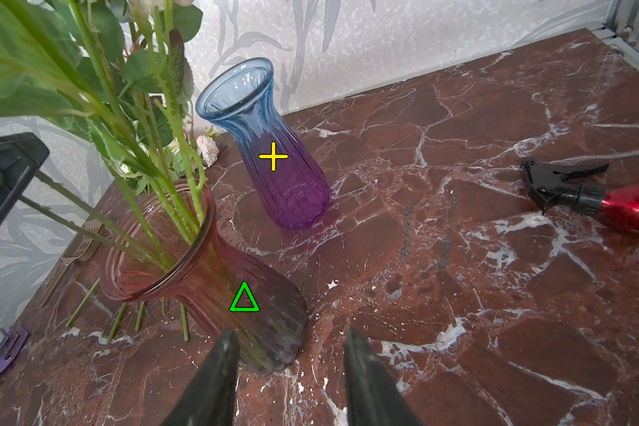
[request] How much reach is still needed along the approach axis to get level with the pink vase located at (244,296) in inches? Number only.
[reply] 4.7
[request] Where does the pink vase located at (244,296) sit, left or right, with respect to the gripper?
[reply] left
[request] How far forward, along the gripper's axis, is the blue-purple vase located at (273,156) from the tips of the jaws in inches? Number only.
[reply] 10.4
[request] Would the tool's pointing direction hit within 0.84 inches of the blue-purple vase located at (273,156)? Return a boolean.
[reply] false
